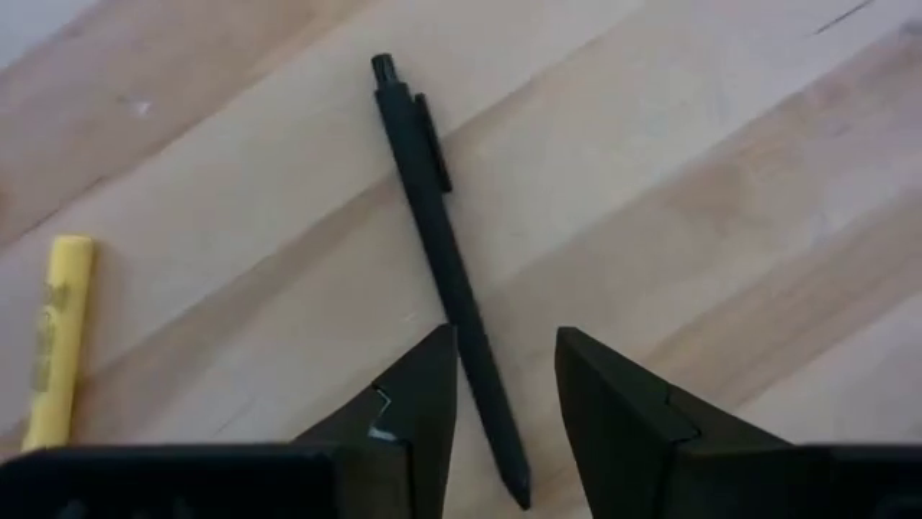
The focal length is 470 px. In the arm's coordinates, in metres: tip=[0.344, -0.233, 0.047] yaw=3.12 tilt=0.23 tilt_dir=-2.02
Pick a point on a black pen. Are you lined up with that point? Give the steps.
Black pen: at (448, 260)
Where the gripper would land: (481, 299)
Offset right in the picture ≈ -0.011 m
Offset up in the picture ≈ 0.014 m
Picture right, in the arm's axes = (cos(yaw), sin(yaw)) = (cos(3.12), sin(3.12)) = (-1.000, 0.022)
Picture up, in the arm's axes = (-sin(yaw), cos(yaw)) = (-0.022, -1.000)
Move = offset right * picture right + offset up * picture up = -0.011 * (-1.000, 0.022) + 0.014 * (-0.022, -1.000) = (0.011, -0.014) m
New position = tip + move = (0.344, -0.233) + (0.011, -0.014) = (0.355, -0.247) m
Length of the move = sqrt(0.011^2 + (-0.014)^2) = 0.018 m
Lined up (within 0.02 m)? 0.018 < 0.02, so yes
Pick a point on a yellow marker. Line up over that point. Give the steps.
Yellow marker: at (61, 339)
Where the gripper would land: (481, 299)
Offset right in the picture ≈ -0.140 m
Offset up in the picture ≈ -0.013 m
Picture right, in the arm's axes = (cos(yaw), sin(yaw)) = (cos(3.12), sin(3.12)) = (-1.000, 0.022)
Picture up, in the arm's axes = (-sin(yaw), cos(yaw)) = (-0.022, -1.000)
Move = offset right * picture right + offset up * picture up = -0.140 * (-1.000, 0.022) + (-0.013) * (-0.022, -1.000) = (0.140, 0.010) m
New position = tip + move = (0.344, -0.233) + (0.140, 0.010) = (0.484, -0.223) m
Length of the move = sqrt(0.140^2 + 0.010^2) = 0.140 m
Lined up before the move (within 0.02 m)? 0.140 >= 0.02, so no
